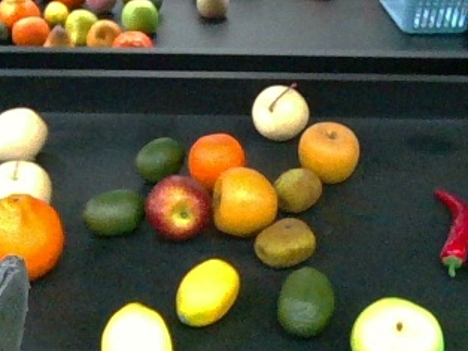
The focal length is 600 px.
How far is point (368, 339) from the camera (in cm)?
55.0
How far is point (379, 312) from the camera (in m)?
0.566
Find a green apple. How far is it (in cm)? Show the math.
Position in the image: (395, 342)
Edges: (351, 346), (444, 346)
Apparent size = 444 − 351 = 93 px
True size ≈ 8.5 cm
Depth = focal length × true size / apparent size = 600 × 8.5 / 93 = 54.8 cm
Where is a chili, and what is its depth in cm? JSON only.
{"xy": [455, 230], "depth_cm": 72.8}
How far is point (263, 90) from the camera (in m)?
0.984
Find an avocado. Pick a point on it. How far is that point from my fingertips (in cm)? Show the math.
Where the fingertips would meet: at (262, 279), depth ≈ 10.0 cm
Avocado: at (306, 300), depth ≈ 60.0 cm
Forward = object depth − fingertip depth = 60.0 − 10.0 = 50.0 cm
Right of the fingertips ≈ 8.3 cm
Down from the fingertips ≈ 13.4 cm
Total distance = √(forward² + right² + down²) = √(50.0² + 8.3² + 13.4²) = 52.4 cm
